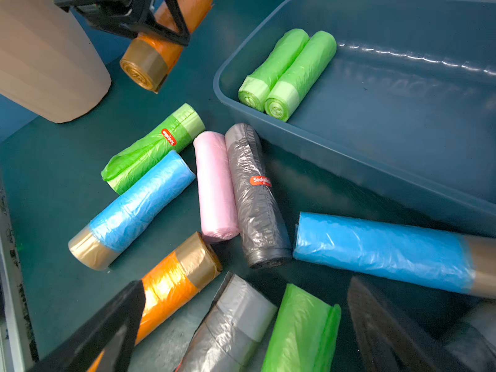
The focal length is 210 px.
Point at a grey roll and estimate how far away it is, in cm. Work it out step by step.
Location: (230, 329)
Edge pixels: (202, 321), (254, 350)
Size in the image = sqrt((254 - 202)^2 + (350 - 321)^2) = 60 px
Actual size ≈ 4.7 cm
Depth = focal length * actual size / size in the image = 210 * 4.7 / 60 = 16.4 cm
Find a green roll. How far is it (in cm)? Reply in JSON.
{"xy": [300, 332], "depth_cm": 15.6}
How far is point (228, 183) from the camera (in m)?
0.244
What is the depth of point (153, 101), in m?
0.410
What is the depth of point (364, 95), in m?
0.296
